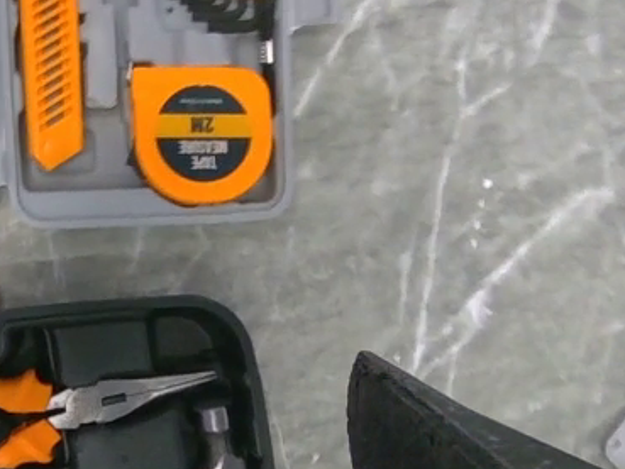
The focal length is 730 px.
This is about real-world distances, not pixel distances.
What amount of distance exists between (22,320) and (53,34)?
0.117 m

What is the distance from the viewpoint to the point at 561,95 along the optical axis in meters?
0.394

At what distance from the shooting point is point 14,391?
0.282 metres

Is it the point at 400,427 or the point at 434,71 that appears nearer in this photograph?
the point at 400,427

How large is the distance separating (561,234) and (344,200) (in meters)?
0.115

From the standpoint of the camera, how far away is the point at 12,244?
1.002 feet

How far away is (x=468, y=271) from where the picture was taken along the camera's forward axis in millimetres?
380

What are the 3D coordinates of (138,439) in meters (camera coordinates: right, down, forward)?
(-0.074, 0.088, 0.301)

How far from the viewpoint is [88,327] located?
29.1 cm

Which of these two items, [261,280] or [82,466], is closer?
[82,466]

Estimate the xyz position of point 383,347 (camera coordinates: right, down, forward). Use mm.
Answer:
(33, 55, 366)

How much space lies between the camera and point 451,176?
37.5 centimetres

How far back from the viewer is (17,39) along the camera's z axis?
0.288 metres

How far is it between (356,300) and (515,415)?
10.5cm

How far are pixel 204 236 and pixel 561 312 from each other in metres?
0.187

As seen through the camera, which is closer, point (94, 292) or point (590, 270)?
point (94, 292)

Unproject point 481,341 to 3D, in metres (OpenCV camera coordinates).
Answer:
(0.081, 0.053, 0.383)

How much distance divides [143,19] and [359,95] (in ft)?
0.357

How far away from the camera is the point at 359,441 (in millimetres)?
140

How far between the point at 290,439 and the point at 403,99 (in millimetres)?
171

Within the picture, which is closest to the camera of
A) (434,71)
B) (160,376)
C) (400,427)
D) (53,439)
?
(400,427)

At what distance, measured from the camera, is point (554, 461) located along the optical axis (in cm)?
9.6

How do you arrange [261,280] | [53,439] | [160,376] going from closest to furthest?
1. [53,439]
2. [160,376]
3. [261,280]
